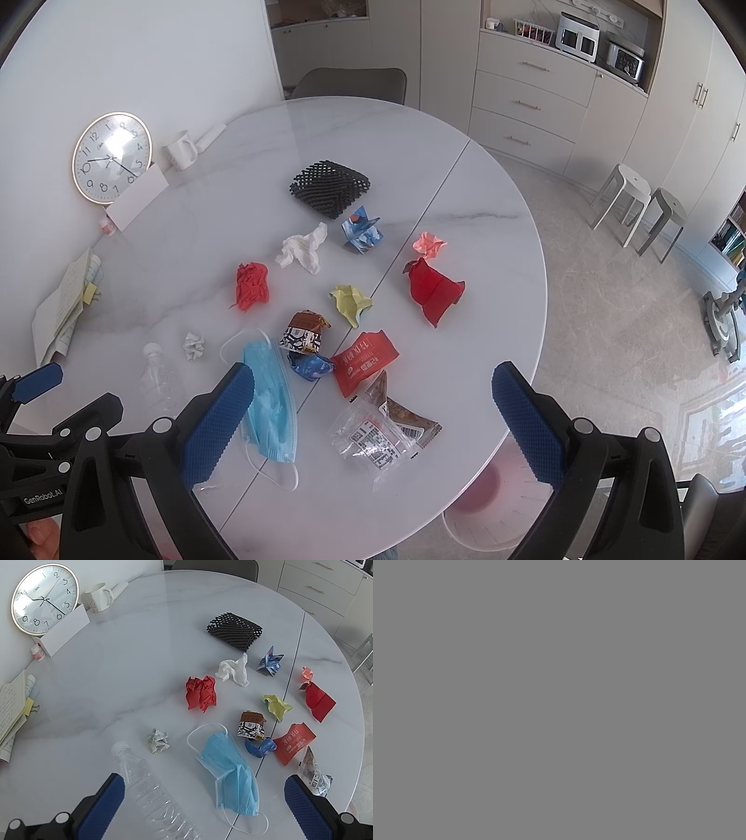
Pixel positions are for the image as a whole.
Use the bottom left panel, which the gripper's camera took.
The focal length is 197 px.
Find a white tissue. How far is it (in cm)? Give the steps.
Position in the image: (234, 670)
Opposite edges: (218, 671), (245, 669)
Apparent size = √((245 - 218)² + (671 - 669)²) = 27 px
True size ≈ 5.8 cm
Depth = focal length · true size / apparent size = 197 · 5.8 / 27 = 42.3 cm
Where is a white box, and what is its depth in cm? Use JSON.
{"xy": [64, 632], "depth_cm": 46.5}
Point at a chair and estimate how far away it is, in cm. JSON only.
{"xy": [215, 565], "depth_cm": 73.6}
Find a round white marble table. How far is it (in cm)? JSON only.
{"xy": [150, 670], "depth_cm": 43.0}
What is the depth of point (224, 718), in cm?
37.7
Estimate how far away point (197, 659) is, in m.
0.447
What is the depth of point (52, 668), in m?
0.440
